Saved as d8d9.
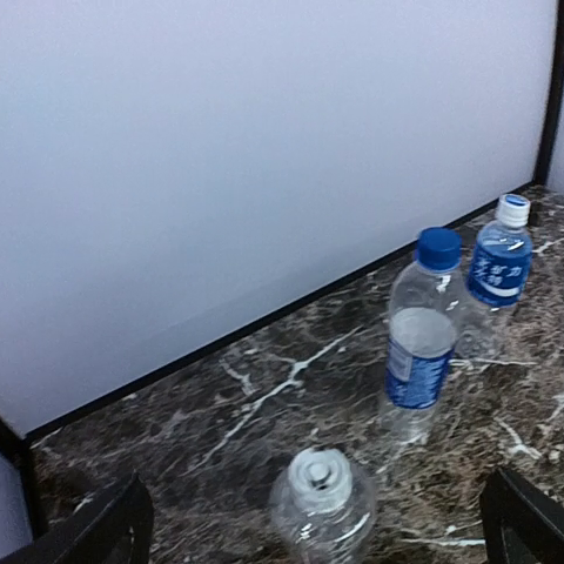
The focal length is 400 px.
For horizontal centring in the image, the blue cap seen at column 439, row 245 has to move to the left.
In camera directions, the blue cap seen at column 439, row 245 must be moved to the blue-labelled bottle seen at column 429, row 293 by 0.3 cm left, 3.2 cm down and 1.7 cm forward.
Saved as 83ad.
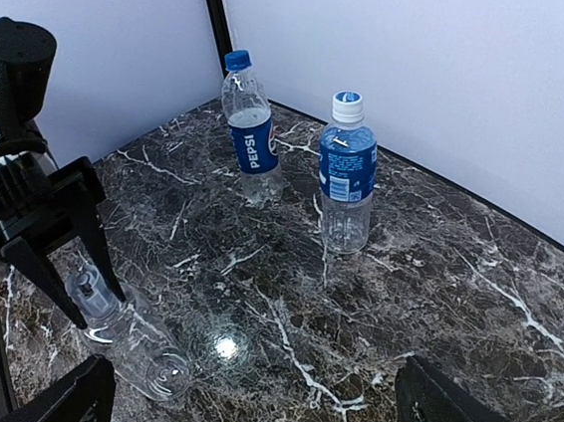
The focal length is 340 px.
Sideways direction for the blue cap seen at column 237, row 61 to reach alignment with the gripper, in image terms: right.
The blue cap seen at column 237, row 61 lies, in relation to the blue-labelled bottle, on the left side of it in the image.
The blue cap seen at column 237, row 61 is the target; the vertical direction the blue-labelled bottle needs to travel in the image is up.
